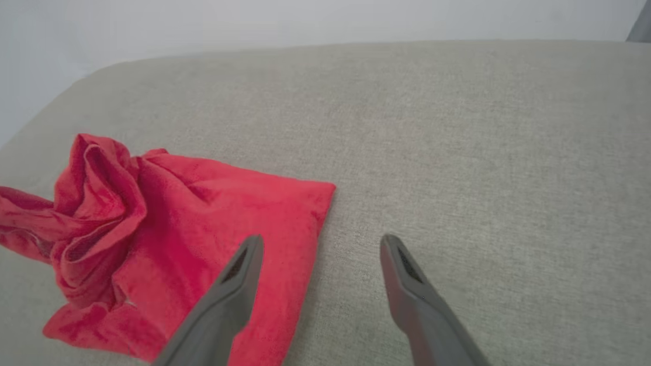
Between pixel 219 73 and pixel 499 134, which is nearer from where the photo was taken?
pixel 499 134

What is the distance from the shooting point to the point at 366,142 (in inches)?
10.09

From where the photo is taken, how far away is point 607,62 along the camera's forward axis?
27.6 cm

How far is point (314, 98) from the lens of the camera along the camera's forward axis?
0.316 meters

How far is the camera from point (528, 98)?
0.840 feet

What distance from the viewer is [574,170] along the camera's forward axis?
20.3cm

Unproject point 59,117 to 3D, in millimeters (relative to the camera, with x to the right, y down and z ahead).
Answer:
(-462, -115, 474)

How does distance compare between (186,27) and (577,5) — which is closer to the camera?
(577,5)

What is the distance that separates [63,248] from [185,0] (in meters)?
0.596

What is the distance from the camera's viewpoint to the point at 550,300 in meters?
0.159

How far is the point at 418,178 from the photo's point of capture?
0.223m

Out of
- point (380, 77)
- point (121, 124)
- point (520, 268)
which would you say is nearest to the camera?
point (520, 268)

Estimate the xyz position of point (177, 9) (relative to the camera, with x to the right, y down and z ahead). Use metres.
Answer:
(-0.309, -0.366, 0.595)

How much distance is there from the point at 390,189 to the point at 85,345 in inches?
9.91

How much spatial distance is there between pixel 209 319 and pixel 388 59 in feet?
1.123

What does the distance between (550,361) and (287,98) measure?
1.001 ft

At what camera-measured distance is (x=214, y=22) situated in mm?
596

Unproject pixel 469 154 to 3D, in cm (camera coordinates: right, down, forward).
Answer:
(11.2, -2.2, 22.8)

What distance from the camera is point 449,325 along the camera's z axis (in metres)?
0.069

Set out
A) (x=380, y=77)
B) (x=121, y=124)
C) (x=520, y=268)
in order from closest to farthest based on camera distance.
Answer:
1. (x=520, y=268)
2. (x=380, y=77)
3. (x=121, y=124)

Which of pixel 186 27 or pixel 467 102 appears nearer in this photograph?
pixel 467 102

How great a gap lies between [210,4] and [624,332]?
71.7 cm

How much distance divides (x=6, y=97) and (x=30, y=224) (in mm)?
769
